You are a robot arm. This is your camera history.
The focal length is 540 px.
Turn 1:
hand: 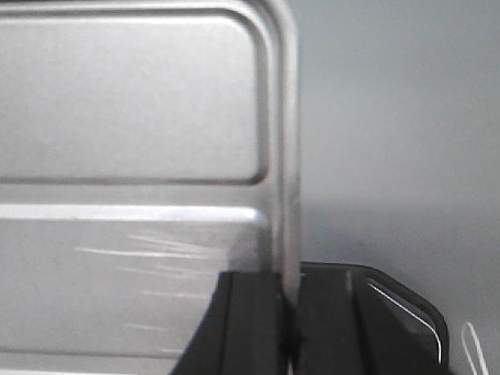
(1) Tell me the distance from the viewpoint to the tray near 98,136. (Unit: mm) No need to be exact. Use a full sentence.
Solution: The picture puts the tray near 98,136 at a depth of 128 millimeters.
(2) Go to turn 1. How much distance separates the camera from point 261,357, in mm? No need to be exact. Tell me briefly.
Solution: Looking through the camera, point 261,357 is about 86 millimeters away.
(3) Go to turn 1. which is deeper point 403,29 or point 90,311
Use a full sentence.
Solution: Of the two, point 403,29 and point 90,311, the farther is point 403,29.
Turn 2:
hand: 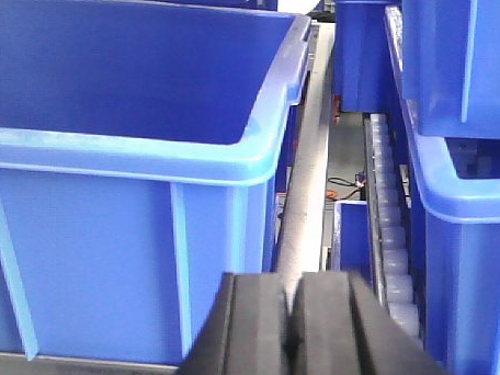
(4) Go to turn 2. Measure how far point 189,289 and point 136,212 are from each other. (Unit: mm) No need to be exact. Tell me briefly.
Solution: Going straight from point 189,289 to point 136,212 covers 56 millimeters.
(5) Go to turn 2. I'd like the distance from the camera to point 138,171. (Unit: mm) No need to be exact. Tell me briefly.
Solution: From the lens, point 138,171 is about 267 millimeters away.
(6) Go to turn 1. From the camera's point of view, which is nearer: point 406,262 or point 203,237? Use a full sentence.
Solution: Measured from the camera, the closer of point 406,262 and point 203,237 is point 203,237.
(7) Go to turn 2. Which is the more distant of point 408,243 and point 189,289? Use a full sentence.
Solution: Of point 408,243 and point 189,289, the one sitting further away is point 408,243.
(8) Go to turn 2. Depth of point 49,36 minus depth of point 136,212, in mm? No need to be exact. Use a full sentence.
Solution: Relative to the camera, point 49,36 is deeper than point 136,212 by 289 millimeters.
